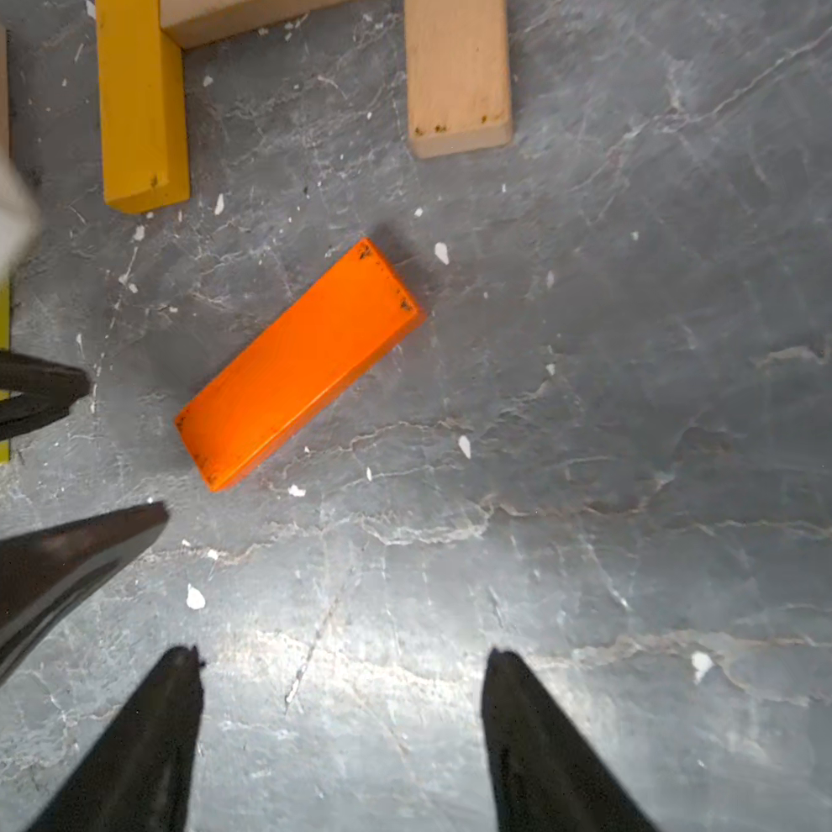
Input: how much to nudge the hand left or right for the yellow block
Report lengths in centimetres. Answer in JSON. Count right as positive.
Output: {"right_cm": -7.8}
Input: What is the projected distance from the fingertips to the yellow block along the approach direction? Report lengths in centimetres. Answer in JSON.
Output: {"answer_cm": 16.5}
